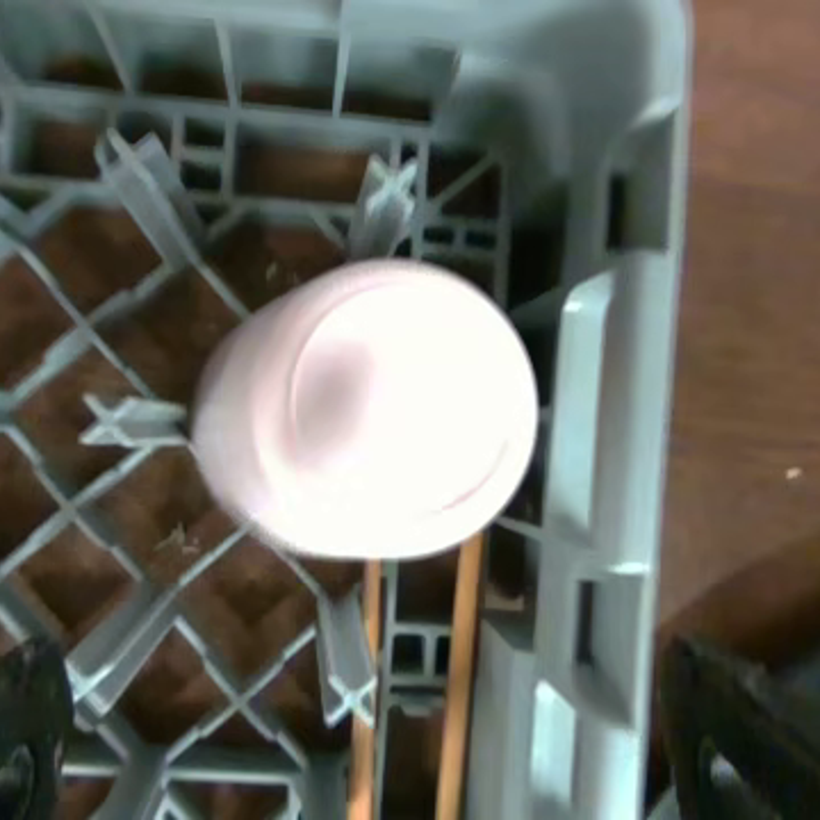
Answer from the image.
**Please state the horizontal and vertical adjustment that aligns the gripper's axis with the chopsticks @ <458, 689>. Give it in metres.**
right by 0.027m, down by 0.099m

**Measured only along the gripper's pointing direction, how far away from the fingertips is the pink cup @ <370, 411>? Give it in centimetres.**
about 5.2cm

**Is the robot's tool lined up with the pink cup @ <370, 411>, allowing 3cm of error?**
yes

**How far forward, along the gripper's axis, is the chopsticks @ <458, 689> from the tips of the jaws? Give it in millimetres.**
about 90mm

